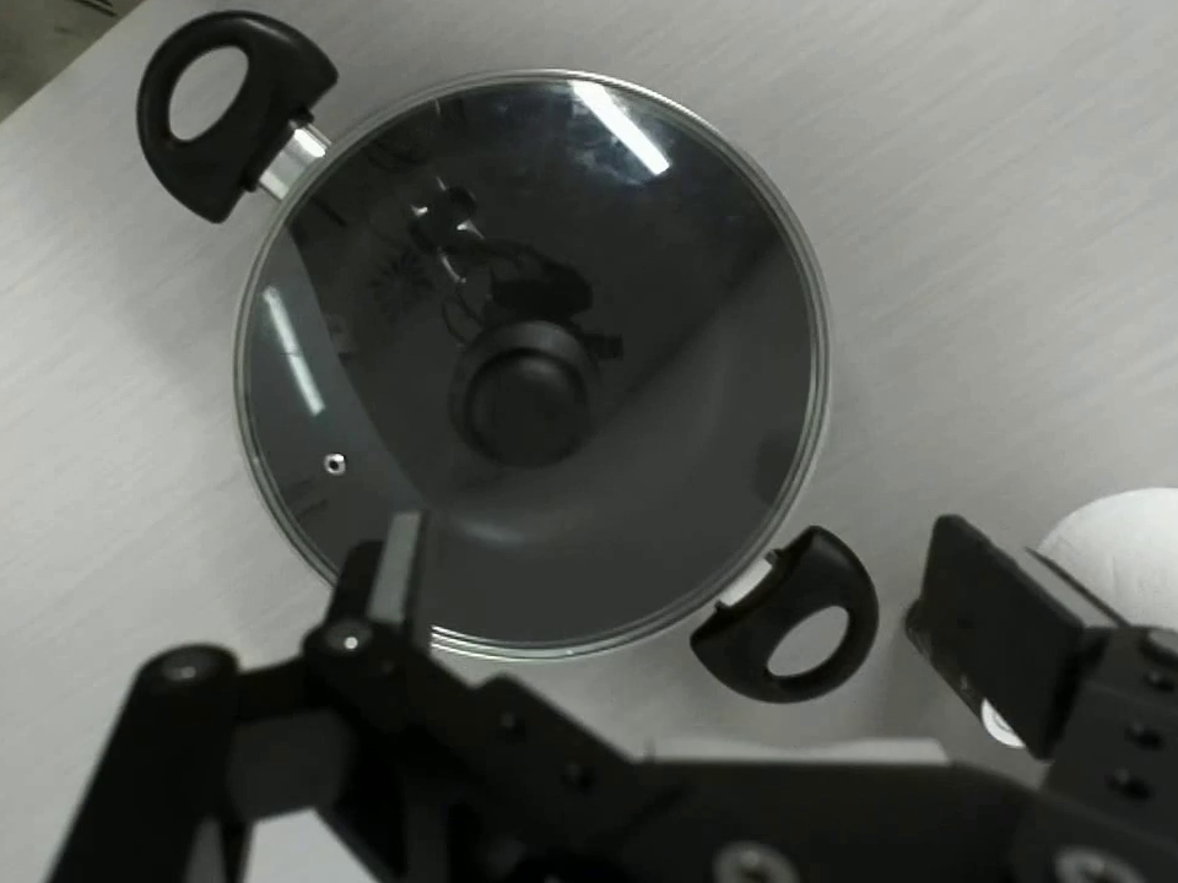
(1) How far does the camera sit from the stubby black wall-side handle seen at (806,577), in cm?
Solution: Somewhere near 39.3 cm.
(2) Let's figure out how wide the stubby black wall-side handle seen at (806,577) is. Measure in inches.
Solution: Maybe 2.2 in.
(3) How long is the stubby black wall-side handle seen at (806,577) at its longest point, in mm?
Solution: I make the stubby black wall-side handle seen at (806,577) about 82 mm.
